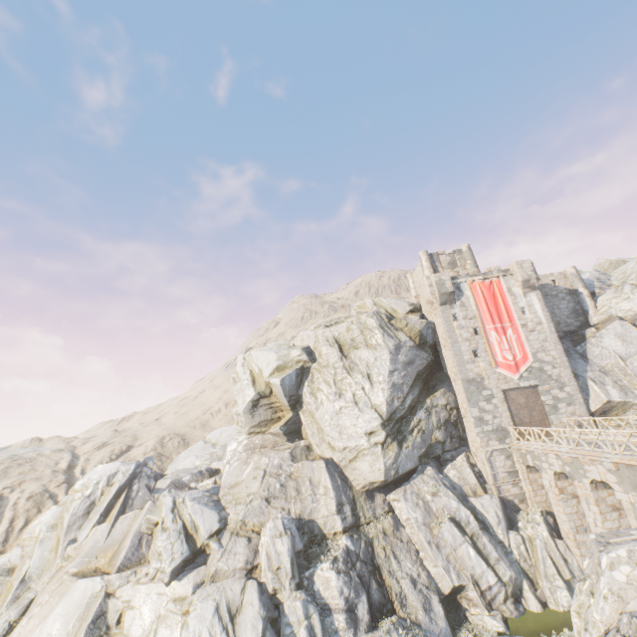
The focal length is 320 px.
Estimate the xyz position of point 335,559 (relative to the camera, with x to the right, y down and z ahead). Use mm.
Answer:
(1059, 14671, 19359)

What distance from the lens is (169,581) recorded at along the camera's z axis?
19250 mm

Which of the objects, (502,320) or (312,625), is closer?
(312,625)

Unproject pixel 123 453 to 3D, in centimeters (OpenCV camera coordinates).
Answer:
(-2652, 1838, 4341)

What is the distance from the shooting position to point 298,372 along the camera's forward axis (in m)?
29.5

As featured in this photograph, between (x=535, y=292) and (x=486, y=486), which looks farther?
(x=535, y=292)

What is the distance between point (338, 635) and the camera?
1670 centimetres

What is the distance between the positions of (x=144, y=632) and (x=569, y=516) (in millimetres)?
25735

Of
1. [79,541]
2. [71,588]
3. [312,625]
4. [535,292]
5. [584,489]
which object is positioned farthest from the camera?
[535,292]

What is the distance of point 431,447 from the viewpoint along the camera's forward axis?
2555 centimetres

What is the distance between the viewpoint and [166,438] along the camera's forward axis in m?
46.1

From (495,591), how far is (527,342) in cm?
1774

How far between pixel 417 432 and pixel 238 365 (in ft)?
63.9

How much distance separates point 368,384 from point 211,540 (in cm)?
1536

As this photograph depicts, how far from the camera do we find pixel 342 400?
26.5m

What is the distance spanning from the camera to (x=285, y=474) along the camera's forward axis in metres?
25.0

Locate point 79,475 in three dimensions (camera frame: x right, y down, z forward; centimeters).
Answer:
(-2825, 1850, 3759)

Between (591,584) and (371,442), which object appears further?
(371,442)

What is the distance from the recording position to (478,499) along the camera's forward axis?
22.7 meters

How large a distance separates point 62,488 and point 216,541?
23.7 m

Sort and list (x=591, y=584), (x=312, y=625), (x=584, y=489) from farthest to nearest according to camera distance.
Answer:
1. (x=584, y=489)
2. (x=312, y=625)
3. (x=591, y=584)

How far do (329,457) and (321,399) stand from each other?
4629mm

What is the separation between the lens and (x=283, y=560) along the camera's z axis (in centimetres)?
1891
